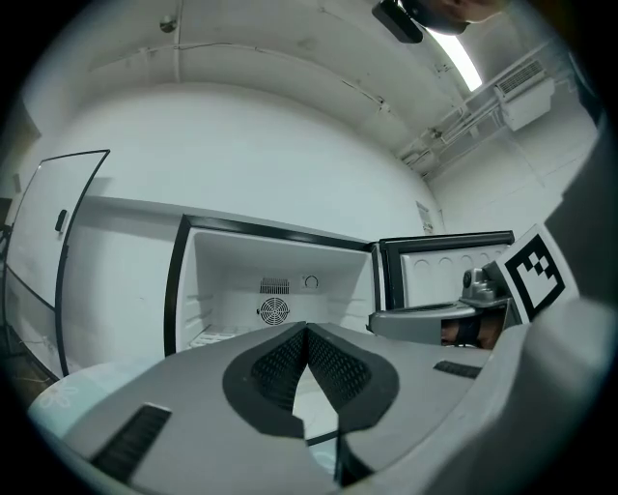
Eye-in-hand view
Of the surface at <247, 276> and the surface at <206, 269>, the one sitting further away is the surface at <247, 276>.
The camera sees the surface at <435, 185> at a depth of 221 cm.
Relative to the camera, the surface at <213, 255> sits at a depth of 28 cm.
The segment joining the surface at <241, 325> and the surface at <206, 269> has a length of 20 cm.
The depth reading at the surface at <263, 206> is 74 cm.
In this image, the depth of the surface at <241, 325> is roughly 36 cm.
